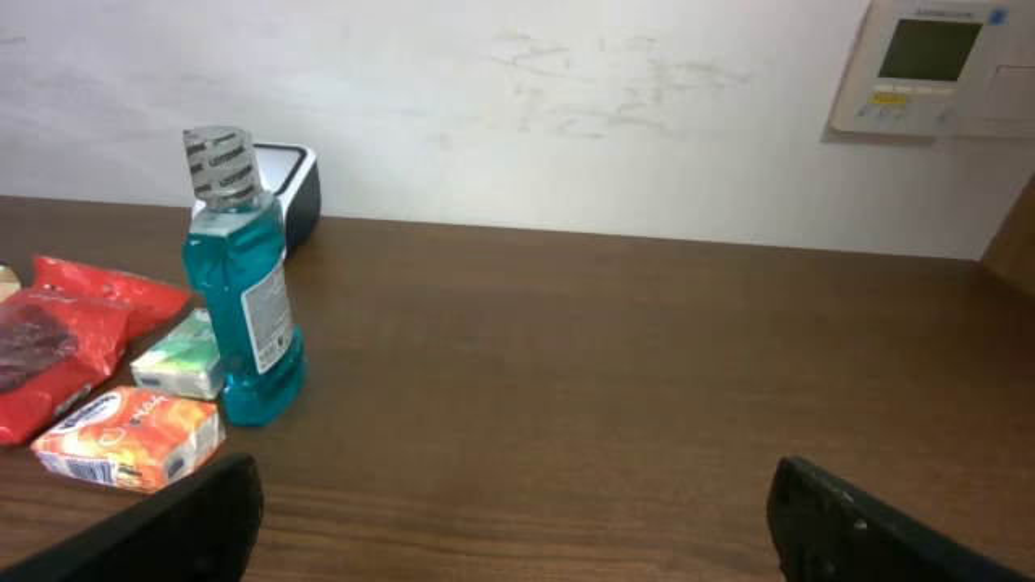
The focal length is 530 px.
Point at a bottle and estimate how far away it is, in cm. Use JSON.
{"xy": [235, 248], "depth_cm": 27.3}
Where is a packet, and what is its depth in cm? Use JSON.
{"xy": [135, 442], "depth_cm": 27.1}
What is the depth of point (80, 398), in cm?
34.1
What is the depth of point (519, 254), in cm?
57.4
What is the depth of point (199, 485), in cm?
7.8
